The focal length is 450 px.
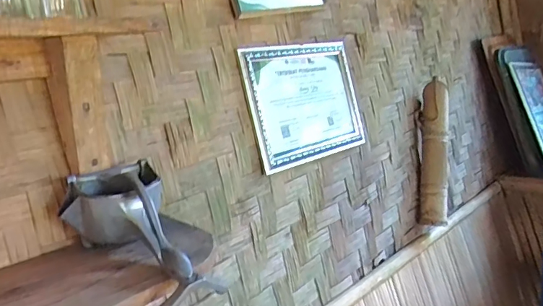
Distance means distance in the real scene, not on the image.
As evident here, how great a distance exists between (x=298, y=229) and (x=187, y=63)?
0.42 m

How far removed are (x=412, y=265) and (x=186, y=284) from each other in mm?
916

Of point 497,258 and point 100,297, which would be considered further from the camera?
point 497,258

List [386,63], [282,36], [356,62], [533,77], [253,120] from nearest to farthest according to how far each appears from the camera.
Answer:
[253,120] → [282,36] → [356,62] → [386,63] → [533,77]

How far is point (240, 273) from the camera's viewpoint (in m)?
0.86

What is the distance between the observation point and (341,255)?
3.500ft

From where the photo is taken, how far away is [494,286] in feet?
5.09

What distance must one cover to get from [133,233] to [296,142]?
458 millimetres

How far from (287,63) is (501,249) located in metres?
1.19

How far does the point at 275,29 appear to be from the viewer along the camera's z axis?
98.2cm

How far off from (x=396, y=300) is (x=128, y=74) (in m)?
0.89

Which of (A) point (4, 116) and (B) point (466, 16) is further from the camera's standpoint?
(B) point (466, 16)

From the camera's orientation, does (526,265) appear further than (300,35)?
Yes

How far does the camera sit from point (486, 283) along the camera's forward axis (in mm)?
1500

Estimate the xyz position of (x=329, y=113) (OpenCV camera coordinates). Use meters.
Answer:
(0.138, -0.093, 1.057)

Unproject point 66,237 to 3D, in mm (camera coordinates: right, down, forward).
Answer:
(-292, 120, 637)

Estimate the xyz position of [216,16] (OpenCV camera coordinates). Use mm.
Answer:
(-107, -264, 863)

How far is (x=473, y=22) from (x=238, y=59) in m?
1.32

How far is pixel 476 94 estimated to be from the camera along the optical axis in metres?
1.67

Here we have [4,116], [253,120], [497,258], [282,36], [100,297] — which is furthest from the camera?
[497,258]

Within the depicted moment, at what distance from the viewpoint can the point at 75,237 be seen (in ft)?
2.11

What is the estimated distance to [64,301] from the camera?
0.49 meters

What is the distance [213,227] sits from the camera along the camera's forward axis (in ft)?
2.66
